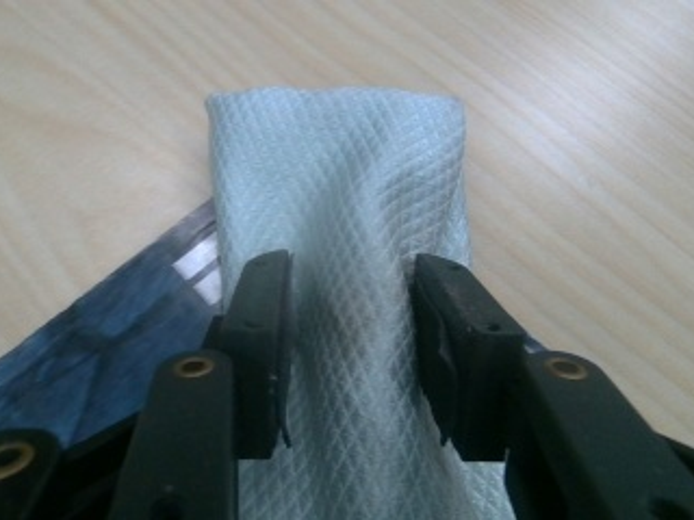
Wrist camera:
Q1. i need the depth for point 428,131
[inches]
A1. About 4.4in.

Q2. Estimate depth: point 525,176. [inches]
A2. About 6.3in.

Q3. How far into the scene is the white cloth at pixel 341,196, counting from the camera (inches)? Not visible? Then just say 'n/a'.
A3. About 4.1in.

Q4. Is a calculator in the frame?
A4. No.

